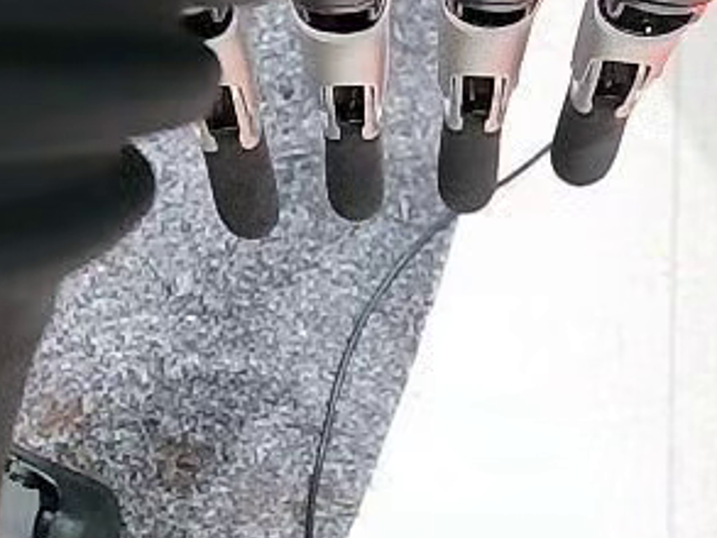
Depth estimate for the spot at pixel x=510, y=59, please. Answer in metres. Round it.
The spot at pixel x=510, y=59 sits about 0.16 m away.
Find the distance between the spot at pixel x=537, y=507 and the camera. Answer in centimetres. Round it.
Close to 60 cm.
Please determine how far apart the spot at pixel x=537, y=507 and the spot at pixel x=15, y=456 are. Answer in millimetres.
Somewhere around 386 mm.
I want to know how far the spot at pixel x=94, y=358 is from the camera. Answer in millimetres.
The spot at pixel x=94, y=358 sits about 514 mm away.
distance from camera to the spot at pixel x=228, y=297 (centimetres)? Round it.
Close to 55 cm.
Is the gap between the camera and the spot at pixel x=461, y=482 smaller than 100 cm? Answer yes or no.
Yes.
